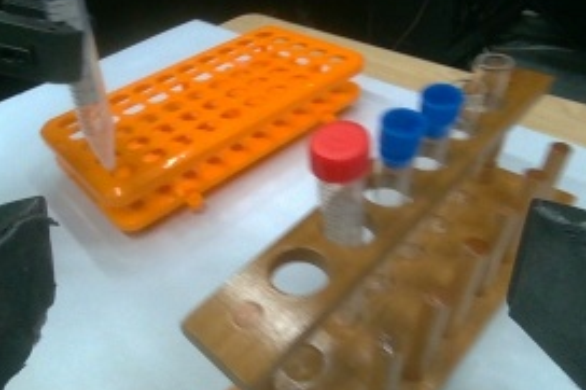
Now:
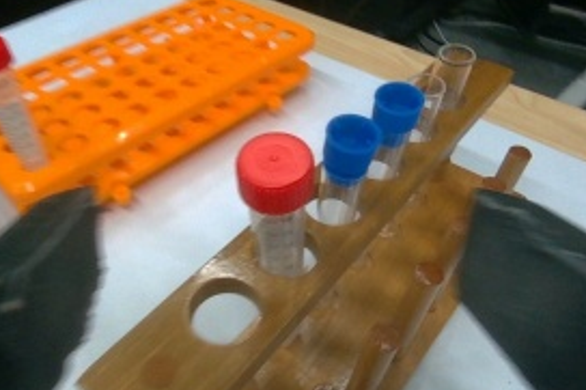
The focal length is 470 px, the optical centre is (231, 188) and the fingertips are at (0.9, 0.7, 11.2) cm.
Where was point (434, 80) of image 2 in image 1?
[474, 85]
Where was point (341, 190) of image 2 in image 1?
[394, 176]
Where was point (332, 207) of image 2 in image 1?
[387, 195]
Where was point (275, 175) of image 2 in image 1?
[340, 151]
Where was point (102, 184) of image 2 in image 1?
[177, 191]
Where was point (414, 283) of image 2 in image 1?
[463, 256]
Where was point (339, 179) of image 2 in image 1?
[391, 162]
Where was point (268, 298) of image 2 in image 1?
[335, 261]
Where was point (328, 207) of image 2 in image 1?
[384, 195]
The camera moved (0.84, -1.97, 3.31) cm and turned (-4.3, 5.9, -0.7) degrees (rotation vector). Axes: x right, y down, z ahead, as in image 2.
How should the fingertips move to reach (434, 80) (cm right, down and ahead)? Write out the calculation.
Match in image 1: (474, 85)
Lens distortion: small
Corrected for the turn = (474, 85) rotated by (4.3, -5.9, 0.7) degrees = (421, 56)
Shift in y = 56 − 80 = -24 px
Pixels from centre = 56 − 188 = -132 px
Depth = (focal length × move down − pixels from centre × move ahead) / shift = (470 × (-1.97) − (-132) × 3.31) / (-24) = (-925.9 − (-436.92)) / (-24) = -488.98 / (-24) = 20.4 cm
Right of the camera = (x − centre x) × depth / focal length = (434 − 231) × 20.4 / 470 = 8.8 cm
Down from the camera = (y − centre y) × depth / focal length = (80 − 188) × 20.4 / 470 = -4.7 cm
Offset = (right, down, depth) − fingertips = (8.8, -4.7, 20.4) − (0.9, 0.7, 11.2) = (7.9, -5.4, 9.2) cm
Between the fingers? no
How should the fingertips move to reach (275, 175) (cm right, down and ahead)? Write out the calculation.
Match in image 1: (340, 151)
Lens distortion: small
Corrected for the turn = (340, 151) rotated by (4.3, -5.9, 0.7) degrees = (291, 117)
Shift in y = 117 − 175 = -58 px
Pixels from centre = 117 − 188 = -71 px
Depth = (focal length × move down − pixels from centre × move ahead) / shift = (470 × (-1.97) − (-71) × 3.31) / (-58) = (-925.9 − (-235.01)) / (-58) = -690.89 / (-58) = 11.9 cm
Right of the camera = (x − centre x) × depth / focal length = (275 − 231) × 11.9 / 470 = 1.1 cm
Down from the camera = (y − centre y) × depth / focal length = (175 − 188) × 11.9 / 470 = -0.3 cm
Offset = (right, down, depth) − fingertips = (1.1, -0.3, 11.9) − (0.9, 0.7, 11.2) = (0.2, -1.0, 0.7) cm
Between the fingers? maybe
